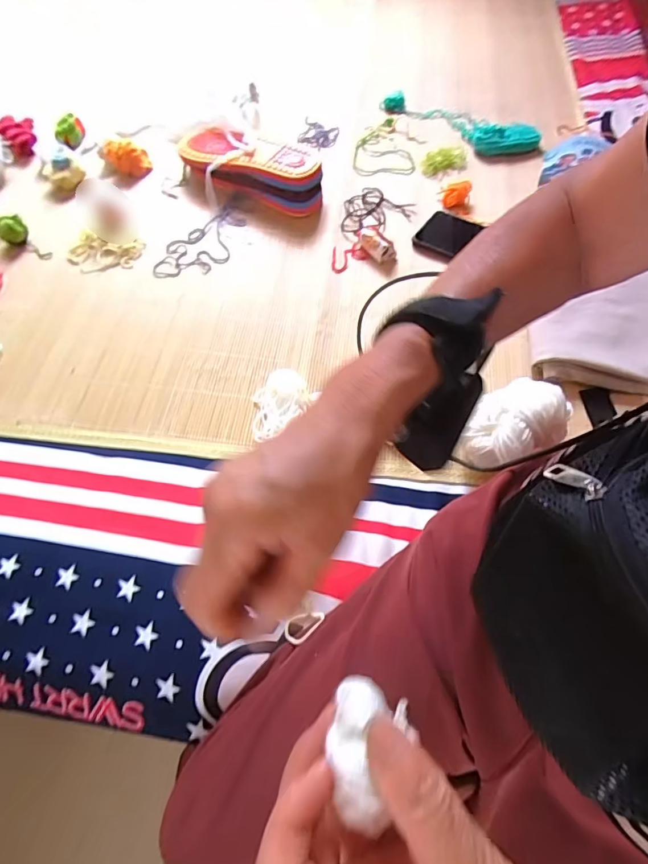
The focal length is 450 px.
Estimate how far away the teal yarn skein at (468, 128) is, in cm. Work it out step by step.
Opposite edges: (381, 109), (540, 150)
Actual size ≈ 28.5 cm
Apparent size = √((540 − 381)² + (150 − 109)²) = 164 px
Distance from the camera = focal length × actual size ÷ apparent size = 450 × 28.5 ÷ 164 = 78.2 cm
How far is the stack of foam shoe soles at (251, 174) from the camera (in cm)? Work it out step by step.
Opposite edges: (178, 151), (321, 188)
Actual size ≈ 23.1 cm
Apparent size = √((321 − 178)² + (188 − 151)²) = 148 px
Distance from the camera = focal length × actual size ÷ apparent size = 450 × 23.1 ÷ 148 = 70.2 cm
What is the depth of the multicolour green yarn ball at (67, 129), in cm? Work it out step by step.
Opposite edges: (56, 122), (83, 140)
Actual size ≈ 5.8 cm
Apparent size = √((83 − 56)² + (140 − 122)²) = 32 px
Distance from the camera = focal length × actual size ÷ apparent size = 450 × 5.8 ÷ 32 = 81.6 cm
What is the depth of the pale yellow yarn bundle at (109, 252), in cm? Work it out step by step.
Opposite edges: (70, 249), (138, 260)
Actual size ≈ 10.2 cm
Apparent size = √((138 − 70)² + (260 − 249)²) = 69 px
Distance from the camera = focal length × actual size ÷ apparent size = 450 × 10.2 ÷ 69 = 66.5 cm
